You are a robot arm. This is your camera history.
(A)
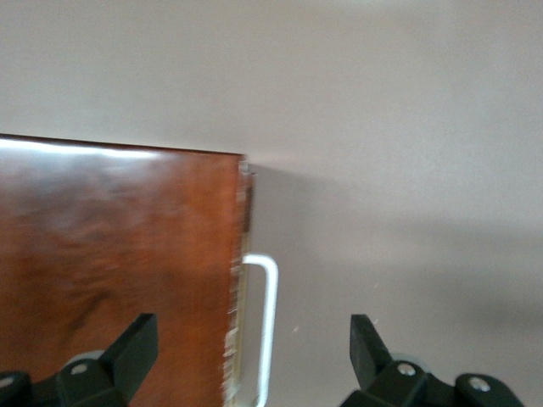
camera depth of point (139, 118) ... 447mm
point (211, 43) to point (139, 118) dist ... 142mm
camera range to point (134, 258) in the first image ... 252mm
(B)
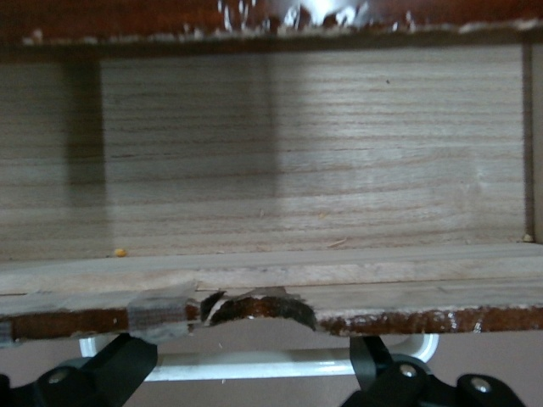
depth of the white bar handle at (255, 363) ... 186mm
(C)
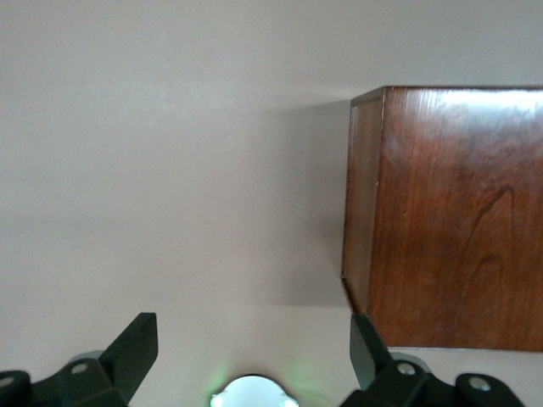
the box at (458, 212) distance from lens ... 402mm
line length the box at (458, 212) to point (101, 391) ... 417mm
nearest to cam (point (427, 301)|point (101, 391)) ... Point (101, 391)
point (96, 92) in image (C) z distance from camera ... 595mm
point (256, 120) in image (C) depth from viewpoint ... 594mm
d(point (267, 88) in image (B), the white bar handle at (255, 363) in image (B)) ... 151mm
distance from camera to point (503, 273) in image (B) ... 116mm
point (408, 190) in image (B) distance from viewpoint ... 170mm
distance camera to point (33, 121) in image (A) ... 441mm
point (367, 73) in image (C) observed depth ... 566mm
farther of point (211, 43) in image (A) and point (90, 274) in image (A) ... Point (211, 43) in image (A)
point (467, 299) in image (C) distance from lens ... 428mm
